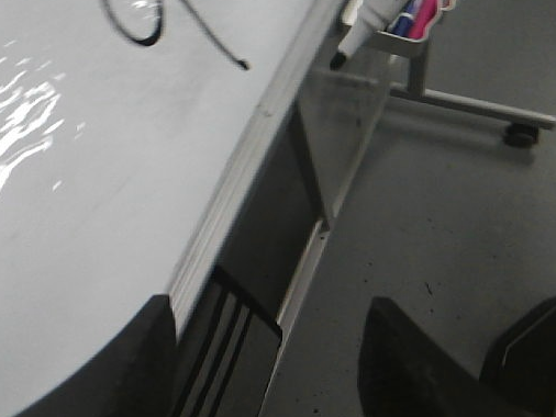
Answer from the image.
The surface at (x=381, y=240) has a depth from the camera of 115.4 cm.
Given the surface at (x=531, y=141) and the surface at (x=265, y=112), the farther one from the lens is the surface at (x=531, y=141).
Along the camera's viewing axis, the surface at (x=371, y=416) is 10.6 cm out.
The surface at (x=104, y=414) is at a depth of 7.2 cm.
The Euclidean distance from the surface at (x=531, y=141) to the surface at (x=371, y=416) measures 119.1 cm.
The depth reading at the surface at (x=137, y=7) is 28.1 cm.
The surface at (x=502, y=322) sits 104.8 cm from the camera.
